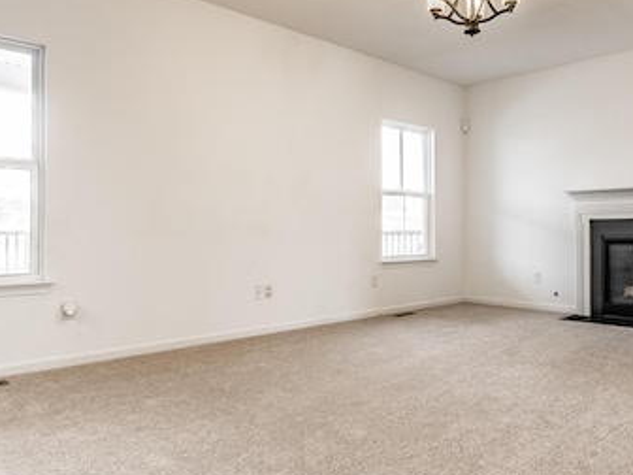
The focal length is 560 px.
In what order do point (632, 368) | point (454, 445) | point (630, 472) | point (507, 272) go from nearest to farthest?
point (630, 472) → point (454, 445) → point (632, 368) → point (507, 272)

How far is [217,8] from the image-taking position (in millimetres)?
4735

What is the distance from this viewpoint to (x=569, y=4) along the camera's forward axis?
4.15 metres

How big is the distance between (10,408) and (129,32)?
8.63 feet

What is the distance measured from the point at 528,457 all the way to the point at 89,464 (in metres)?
1.74

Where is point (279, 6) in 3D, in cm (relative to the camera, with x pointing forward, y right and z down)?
(464, -27, -190)

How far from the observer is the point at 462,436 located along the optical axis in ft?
7.90

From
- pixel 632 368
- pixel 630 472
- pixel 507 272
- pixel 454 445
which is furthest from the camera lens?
pixel 507 272

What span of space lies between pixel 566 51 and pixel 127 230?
436cm

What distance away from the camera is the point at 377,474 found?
2099mm

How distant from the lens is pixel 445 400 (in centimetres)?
292

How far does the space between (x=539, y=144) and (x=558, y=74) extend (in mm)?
783

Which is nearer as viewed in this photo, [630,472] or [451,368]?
[630,472]

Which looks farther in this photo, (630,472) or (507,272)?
(507,272)

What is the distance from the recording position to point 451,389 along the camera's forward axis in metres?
3.12

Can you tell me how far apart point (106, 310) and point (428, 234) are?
3.60m

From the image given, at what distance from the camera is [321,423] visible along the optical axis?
8.85 feet

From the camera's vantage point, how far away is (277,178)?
16.8ft

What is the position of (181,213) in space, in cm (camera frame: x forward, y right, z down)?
(460, -101, -19)

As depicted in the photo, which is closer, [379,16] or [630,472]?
[630,472]

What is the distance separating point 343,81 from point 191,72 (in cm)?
161

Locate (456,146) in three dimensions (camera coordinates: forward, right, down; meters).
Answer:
(6.68, 1.76, -1.14)

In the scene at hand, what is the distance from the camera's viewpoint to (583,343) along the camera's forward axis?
13.5ft
